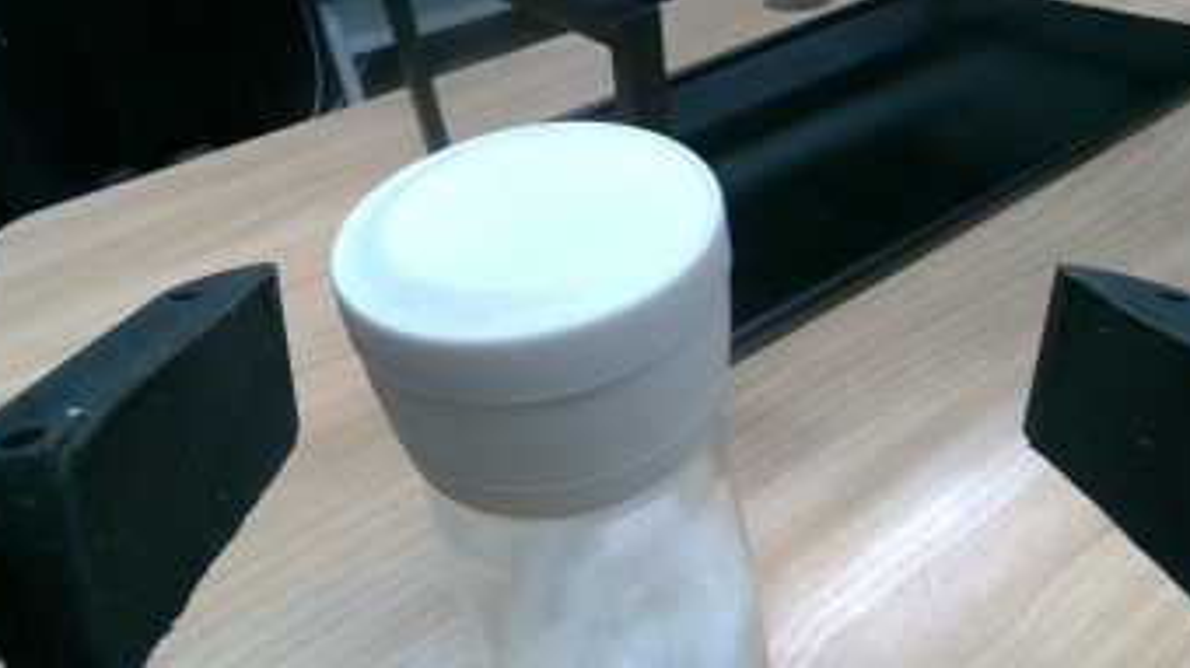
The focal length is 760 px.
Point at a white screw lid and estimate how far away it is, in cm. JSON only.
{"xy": [530, 257], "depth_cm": 10.1}
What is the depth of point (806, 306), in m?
0.275
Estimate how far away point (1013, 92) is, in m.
0.385
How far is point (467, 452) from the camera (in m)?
0.101
